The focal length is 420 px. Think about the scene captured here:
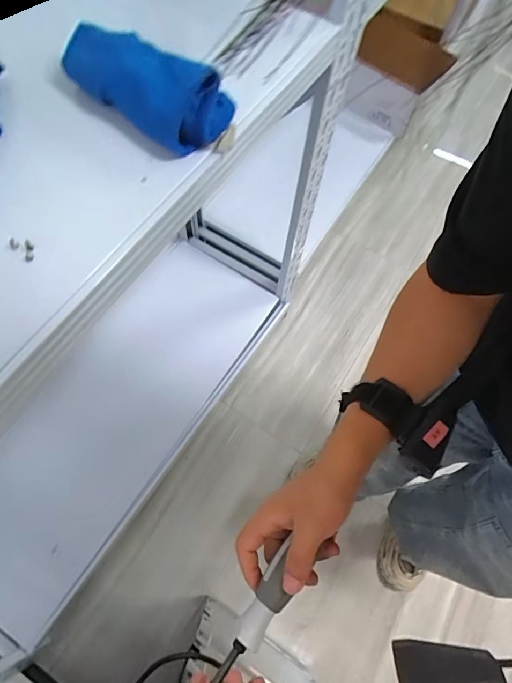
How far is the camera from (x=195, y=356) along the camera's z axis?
1.197 metres

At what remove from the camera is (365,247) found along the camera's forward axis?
5.215ft

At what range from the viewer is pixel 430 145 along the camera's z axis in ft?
5.763

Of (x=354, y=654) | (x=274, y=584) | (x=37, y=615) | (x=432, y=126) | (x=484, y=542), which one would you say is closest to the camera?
(x=274, y=584)

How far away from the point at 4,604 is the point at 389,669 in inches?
36.55

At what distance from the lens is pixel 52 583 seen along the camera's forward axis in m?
0.982

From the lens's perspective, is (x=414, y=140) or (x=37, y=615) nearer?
(x=37, y=615)

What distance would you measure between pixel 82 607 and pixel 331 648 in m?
0.631

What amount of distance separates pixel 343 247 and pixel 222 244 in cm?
47.3

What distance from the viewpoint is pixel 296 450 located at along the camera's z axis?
1.291m

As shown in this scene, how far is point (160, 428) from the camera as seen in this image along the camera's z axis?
1.157m

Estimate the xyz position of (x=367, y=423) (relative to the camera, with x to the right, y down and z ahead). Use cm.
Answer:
(9.9, 7.2, 37.0)

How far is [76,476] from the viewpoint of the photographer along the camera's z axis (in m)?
1.028

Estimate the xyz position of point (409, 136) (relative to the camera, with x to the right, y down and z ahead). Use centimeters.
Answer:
(61.7, -82.1, 167.2)

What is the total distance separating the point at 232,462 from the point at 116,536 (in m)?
0.364

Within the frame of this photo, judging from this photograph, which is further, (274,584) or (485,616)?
(485,616)

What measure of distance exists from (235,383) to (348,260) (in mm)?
640

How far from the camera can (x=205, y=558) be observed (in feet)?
3.713

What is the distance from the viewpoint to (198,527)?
1168 mm

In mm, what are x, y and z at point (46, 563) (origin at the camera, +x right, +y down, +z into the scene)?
(-492, 523, 982)

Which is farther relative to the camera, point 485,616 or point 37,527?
point 485,616

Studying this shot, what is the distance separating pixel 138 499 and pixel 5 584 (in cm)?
33.3

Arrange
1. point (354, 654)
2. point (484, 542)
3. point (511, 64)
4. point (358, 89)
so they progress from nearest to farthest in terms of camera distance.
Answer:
point (484, 542) < point (354, 654) < point (358, 89) < point (511, 64)
